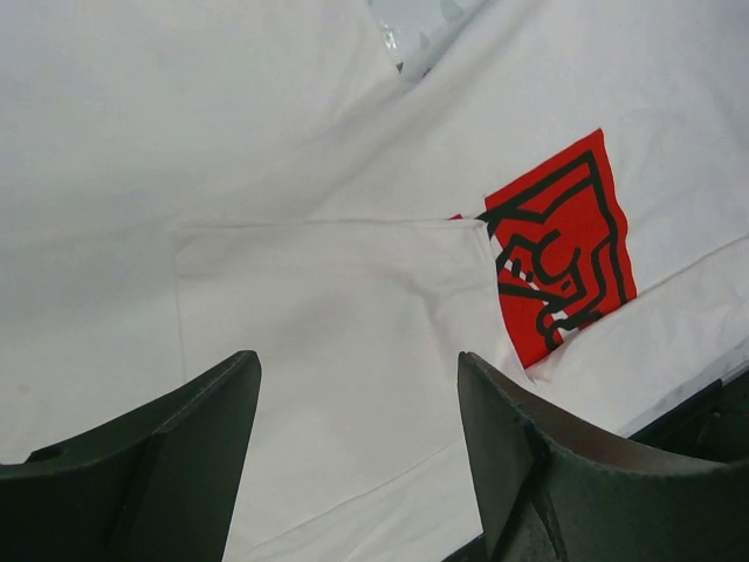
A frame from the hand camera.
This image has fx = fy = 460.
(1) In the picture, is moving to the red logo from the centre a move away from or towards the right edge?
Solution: towards
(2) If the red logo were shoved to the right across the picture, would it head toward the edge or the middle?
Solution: the edge
